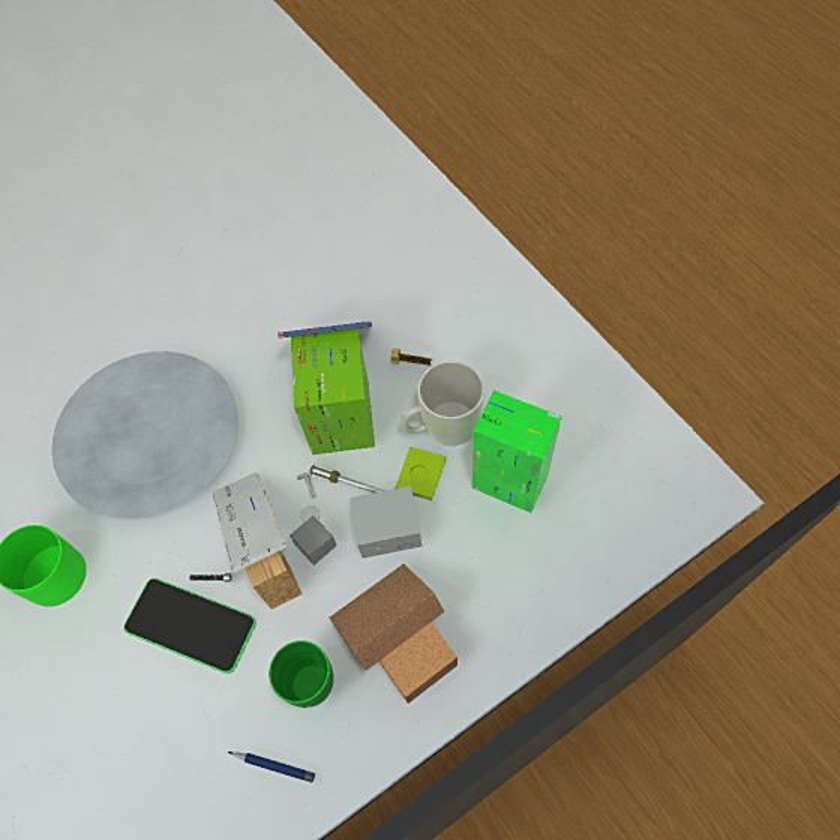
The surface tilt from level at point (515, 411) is 0°.
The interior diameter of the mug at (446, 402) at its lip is 0.079 m.
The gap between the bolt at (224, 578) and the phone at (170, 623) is 0.012 m.
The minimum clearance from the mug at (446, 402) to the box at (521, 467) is 0.025 m.
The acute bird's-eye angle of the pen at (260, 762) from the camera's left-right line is 15°.
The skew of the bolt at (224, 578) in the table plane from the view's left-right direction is 1°.
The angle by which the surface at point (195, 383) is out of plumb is 77°.
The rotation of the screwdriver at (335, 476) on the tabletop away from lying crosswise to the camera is 20°.
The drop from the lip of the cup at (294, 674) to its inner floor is 0.084 m.
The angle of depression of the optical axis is 62°.
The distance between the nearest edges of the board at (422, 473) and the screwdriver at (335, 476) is 0.007 m.
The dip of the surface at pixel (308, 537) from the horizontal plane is 1°.
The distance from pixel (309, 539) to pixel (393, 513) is 0.109 m.
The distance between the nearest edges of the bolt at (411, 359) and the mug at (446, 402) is 0.054 m.
